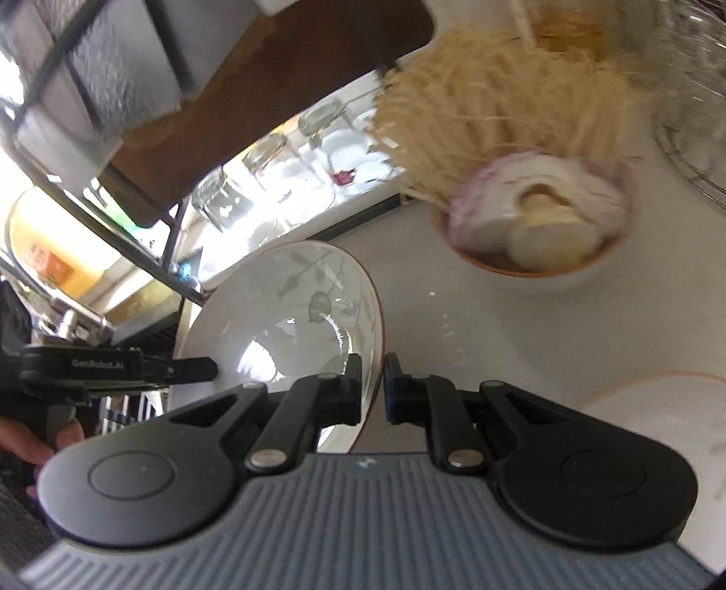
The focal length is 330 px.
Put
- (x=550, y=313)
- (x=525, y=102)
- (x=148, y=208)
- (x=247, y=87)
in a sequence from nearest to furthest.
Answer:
(x=525, y=102)
(x=550, y=313)
(x=247, y=87)
(x=148, y=208)

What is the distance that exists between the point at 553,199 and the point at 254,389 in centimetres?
13.4

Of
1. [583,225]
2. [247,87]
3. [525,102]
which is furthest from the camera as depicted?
[247,87]

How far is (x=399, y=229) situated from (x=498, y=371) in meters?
0.15

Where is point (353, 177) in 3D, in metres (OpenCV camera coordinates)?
(-0.013, -0.097, 0.308)

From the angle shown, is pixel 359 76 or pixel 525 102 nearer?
pixel 525 102

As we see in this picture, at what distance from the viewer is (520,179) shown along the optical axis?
13.1 cm

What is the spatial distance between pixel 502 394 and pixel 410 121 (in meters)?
0.15

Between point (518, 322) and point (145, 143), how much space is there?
364mm

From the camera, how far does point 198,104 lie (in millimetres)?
251

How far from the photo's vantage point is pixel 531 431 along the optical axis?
0.06 m

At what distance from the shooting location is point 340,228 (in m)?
0.31

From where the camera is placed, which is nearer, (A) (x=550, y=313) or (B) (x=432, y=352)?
(A) (x=550, y=313)

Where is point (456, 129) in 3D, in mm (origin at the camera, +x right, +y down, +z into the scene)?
(49, -82, 166)

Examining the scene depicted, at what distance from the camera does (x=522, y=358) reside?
18.4cm

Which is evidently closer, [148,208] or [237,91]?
[237,91]

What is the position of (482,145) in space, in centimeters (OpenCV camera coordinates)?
(6.1, -7.1, 16.1)

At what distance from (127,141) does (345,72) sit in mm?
223

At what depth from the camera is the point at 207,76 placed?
7.69 inches

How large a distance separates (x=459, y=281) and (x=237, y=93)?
0.823 feet

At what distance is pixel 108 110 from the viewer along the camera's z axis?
178 millimetres

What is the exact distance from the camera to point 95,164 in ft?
0.68

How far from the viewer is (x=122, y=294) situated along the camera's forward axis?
0.52 m
